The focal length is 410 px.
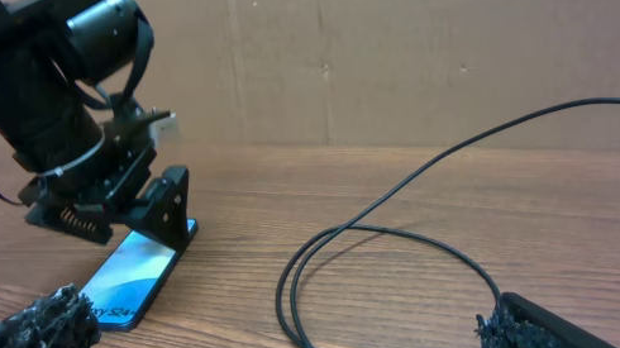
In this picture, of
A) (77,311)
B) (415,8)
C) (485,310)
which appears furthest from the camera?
(415,8)

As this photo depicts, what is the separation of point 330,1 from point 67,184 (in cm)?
41.8

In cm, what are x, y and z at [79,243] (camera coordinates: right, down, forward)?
(-26.8, 8.1, 46.6)

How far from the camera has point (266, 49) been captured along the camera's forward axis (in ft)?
2.030

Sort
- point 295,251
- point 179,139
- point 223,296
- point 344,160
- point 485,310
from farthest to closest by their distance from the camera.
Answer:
1. point 179,139
2. point 344,160
3. point 295,251
4. point 223,296
5. point 485,310

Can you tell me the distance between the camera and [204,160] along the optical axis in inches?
25.49

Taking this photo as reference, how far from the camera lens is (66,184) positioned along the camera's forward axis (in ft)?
0.987

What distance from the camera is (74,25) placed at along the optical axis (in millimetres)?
269

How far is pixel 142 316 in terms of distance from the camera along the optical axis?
0.354 metres

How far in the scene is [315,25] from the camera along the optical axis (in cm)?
58.5

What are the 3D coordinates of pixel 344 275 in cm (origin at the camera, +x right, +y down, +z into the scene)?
(3.1, 9.2, 38.2)

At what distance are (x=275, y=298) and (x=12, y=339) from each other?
30.5 cm

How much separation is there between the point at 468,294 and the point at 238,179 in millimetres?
338

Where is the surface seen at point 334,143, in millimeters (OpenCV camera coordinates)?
(38, -49, 656)

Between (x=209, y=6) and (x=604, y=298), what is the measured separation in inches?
23.32

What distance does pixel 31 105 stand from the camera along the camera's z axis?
0.266m

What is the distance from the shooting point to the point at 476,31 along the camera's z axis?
53.4 centimetres

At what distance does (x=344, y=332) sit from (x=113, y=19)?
29.0 centimetres

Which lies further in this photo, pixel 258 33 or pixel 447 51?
pixel 258 33

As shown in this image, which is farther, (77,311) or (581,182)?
(581,182)

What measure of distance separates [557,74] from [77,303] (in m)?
0.596

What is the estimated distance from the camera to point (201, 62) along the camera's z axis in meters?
0.657
